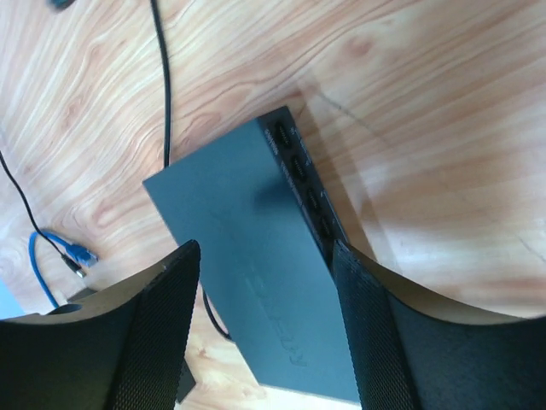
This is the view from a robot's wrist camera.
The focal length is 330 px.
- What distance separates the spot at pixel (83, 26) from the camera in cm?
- 20.4 cm.
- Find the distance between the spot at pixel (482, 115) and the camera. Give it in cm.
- 11.3 cm.
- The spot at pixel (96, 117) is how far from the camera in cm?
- 23.9 cm.
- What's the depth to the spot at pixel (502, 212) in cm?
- 12.2 cm.
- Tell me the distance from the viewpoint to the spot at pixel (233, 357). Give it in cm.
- 28.3 cm.
